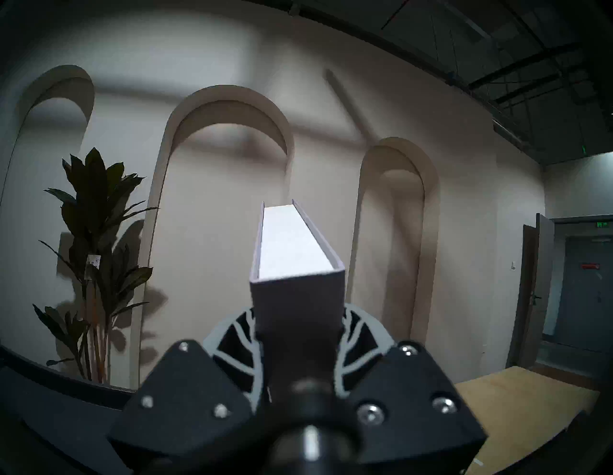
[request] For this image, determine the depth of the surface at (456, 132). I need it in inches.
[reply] Around 78.3 in.
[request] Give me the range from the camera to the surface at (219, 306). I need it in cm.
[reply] Around 151.4 cm.
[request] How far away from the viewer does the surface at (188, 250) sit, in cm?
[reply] Around 146.8 cm.
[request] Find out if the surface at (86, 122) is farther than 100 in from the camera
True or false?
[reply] False.
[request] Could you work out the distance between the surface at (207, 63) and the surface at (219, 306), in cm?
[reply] Around 159.8 cm.
